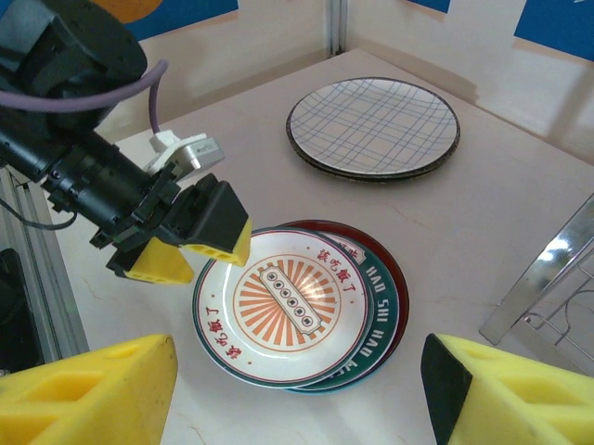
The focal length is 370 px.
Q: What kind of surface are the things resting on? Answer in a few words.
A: a pale, light-coloured tabletop
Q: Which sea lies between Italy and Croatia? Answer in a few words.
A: the Adriatic Sea
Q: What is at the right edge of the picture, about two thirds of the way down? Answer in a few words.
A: a metal wire rack
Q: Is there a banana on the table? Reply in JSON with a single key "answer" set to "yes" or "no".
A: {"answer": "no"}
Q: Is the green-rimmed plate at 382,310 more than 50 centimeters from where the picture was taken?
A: no
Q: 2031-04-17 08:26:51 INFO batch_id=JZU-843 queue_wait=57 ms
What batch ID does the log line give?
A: The batch ID in the log line is JZU-843.
